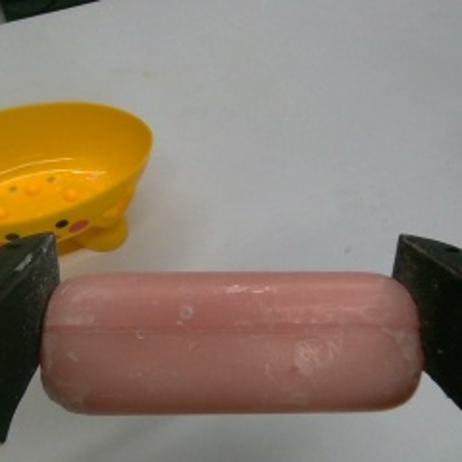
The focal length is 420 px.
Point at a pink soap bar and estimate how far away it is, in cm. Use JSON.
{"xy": [170, 341], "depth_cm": 7.7}
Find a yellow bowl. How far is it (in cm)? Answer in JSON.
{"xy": [31, 168], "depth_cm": 22.6}
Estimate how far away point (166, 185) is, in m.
0.261
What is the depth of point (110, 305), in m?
0.080
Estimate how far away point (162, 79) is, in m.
0.324
